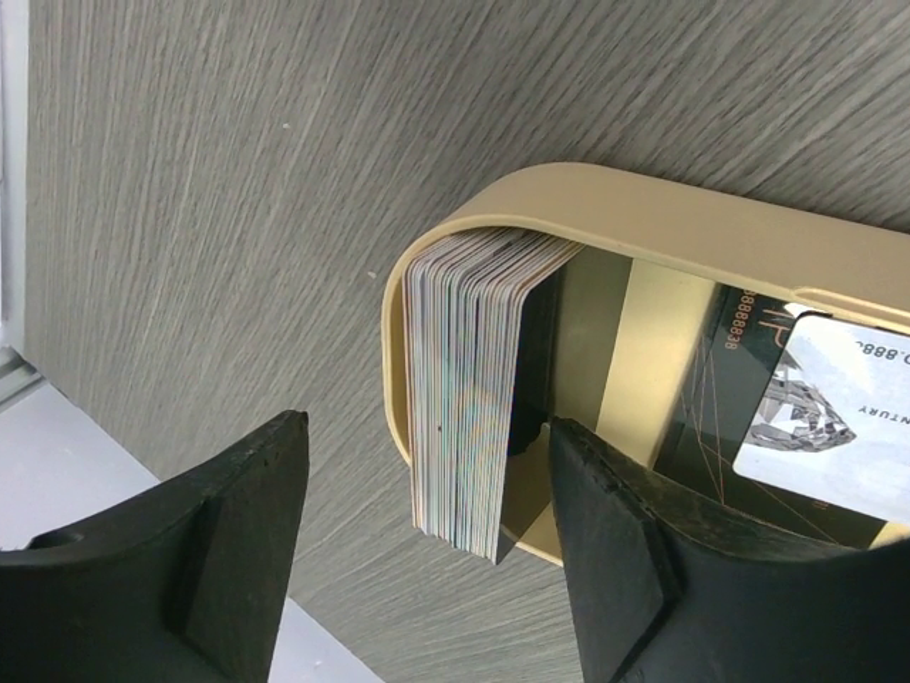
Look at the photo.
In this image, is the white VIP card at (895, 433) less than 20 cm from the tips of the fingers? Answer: yep
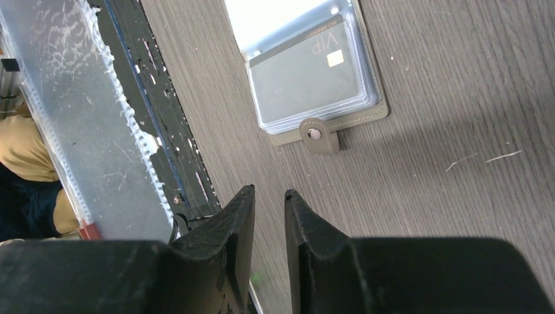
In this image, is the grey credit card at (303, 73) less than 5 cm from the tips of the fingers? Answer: nope
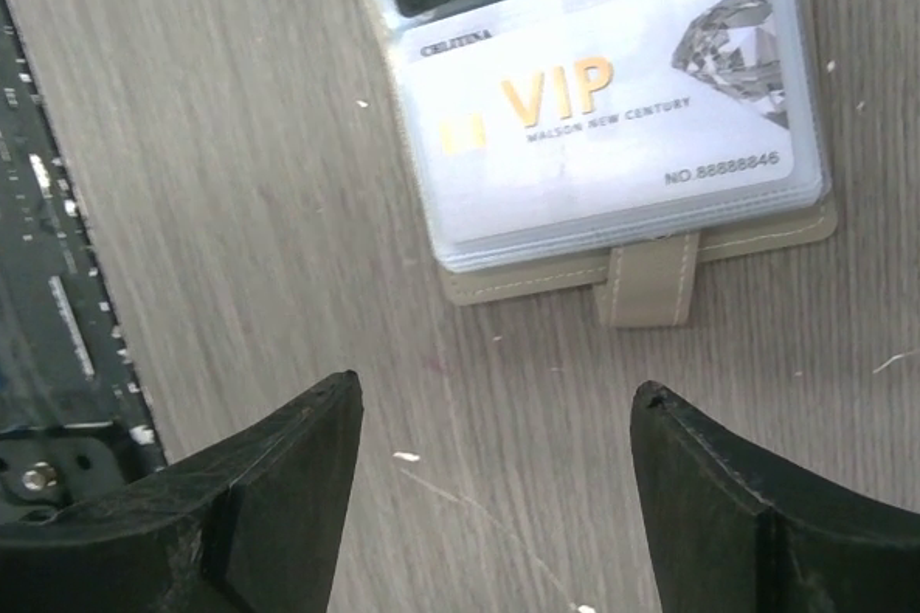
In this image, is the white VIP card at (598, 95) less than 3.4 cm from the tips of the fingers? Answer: nope
